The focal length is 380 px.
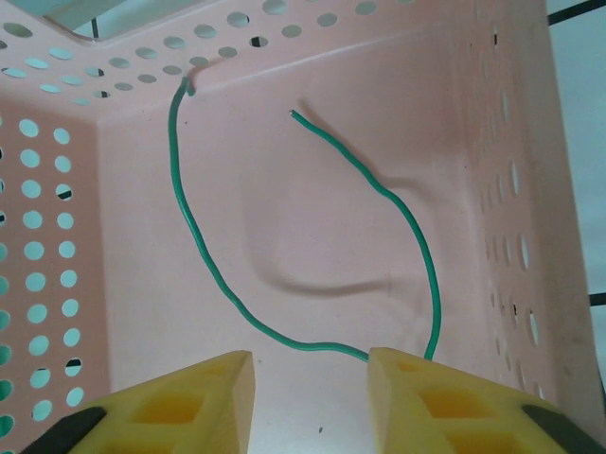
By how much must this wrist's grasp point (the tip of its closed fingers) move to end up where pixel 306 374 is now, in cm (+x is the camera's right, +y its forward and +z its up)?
(-0.1, 6.7, -2.7)

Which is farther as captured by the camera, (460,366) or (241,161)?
(241,161)

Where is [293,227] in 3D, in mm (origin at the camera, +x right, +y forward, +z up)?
(-4, 164, 2)

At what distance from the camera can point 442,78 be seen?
0.454 feet

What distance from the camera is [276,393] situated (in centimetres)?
16.5

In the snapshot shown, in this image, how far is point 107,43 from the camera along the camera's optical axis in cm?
15.1

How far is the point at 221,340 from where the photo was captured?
0.578 ft

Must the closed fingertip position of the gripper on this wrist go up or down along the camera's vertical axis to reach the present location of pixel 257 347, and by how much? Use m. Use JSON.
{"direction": "down", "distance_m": 0.018}

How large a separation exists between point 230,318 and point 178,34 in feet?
0.404

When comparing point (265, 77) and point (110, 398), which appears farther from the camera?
point (265, 77)

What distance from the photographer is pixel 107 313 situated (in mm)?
203

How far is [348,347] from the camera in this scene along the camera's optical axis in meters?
0.153

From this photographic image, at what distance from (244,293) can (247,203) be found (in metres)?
0.041

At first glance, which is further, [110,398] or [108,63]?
[108,63]

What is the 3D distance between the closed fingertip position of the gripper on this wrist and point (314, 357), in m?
0.069

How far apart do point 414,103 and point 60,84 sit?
160 millimetres

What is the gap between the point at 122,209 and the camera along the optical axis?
0.201 metres

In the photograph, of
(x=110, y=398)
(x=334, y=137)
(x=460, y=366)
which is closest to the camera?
(x=110, y=398)

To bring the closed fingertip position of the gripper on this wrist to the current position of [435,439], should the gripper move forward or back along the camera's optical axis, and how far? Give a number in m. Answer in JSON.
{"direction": "back", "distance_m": 0.038}

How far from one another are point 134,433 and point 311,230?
11.1 cm

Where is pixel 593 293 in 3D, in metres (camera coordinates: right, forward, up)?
(0.099, 0.126, -0.021)

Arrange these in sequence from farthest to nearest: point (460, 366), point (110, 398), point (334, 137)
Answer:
point (334, 137)
point (460, 366)
point (110, 398)

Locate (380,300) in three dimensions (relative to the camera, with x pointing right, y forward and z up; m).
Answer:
(0.031, 0.149, -0.028)

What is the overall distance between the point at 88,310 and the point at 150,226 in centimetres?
5.7

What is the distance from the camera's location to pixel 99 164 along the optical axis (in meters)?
0.206

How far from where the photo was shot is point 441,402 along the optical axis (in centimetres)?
7.1

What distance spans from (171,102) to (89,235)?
0.279ft
